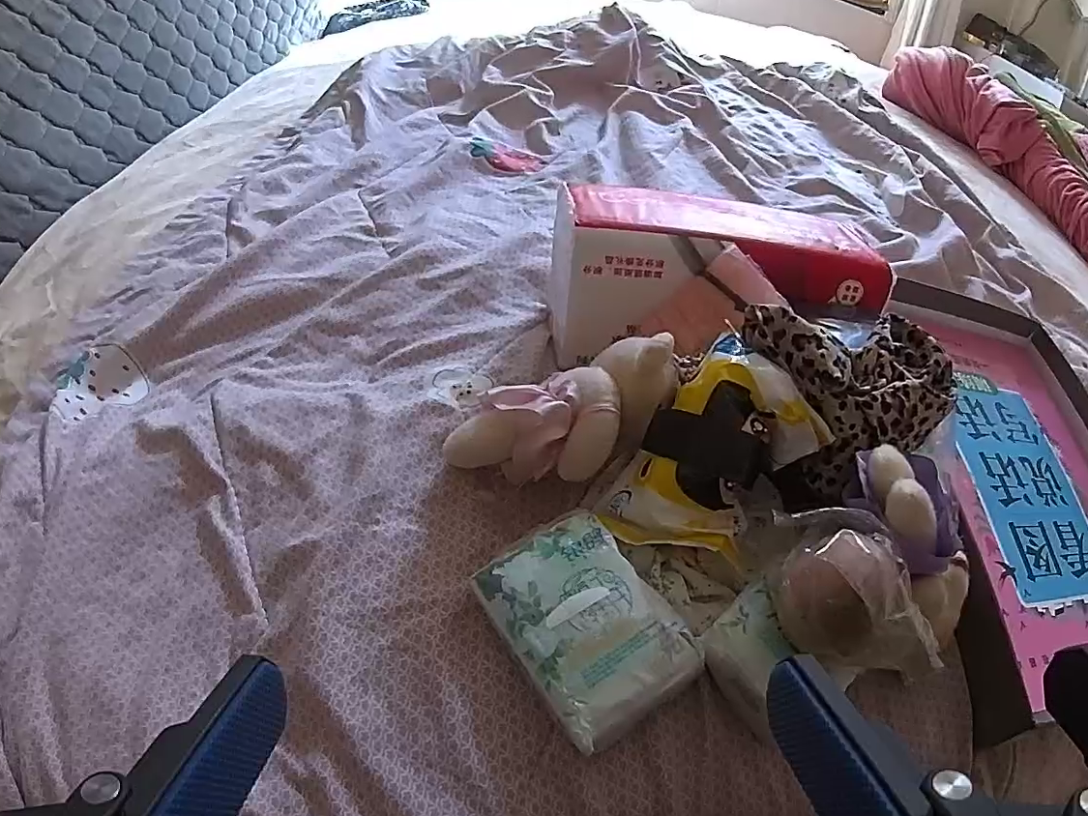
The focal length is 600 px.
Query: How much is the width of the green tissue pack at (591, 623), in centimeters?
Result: Roughly 5.3cm
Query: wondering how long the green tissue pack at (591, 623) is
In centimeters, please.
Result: Roughly 7.6cm
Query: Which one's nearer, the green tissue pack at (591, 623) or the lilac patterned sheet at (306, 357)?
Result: The green tissue pack
